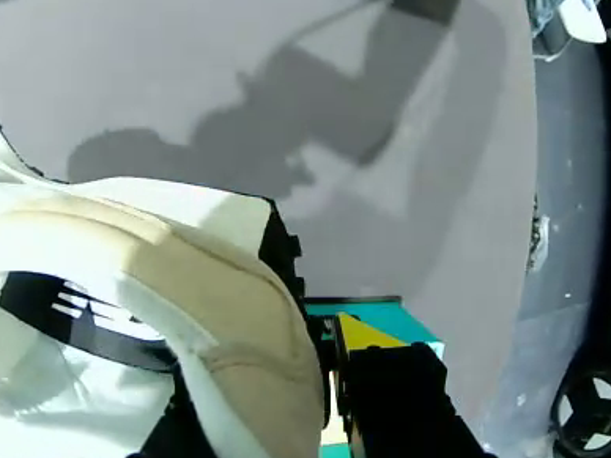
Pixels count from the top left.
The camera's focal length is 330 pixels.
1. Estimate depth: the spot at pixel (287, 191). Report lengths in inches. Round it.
17 inches
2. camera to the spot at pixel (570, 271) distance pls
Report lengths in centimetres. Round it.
156 centimetres
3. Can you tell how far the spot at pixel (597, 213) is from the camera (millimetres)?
1532 millimetres
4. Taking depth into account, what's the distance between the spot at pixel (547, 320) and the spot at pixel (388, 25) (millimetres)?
1980 millimetres
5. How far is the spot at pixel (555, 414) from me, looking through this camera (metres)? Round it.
1.75 metres
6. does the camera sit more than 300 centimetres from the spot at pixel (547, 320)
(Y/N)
N
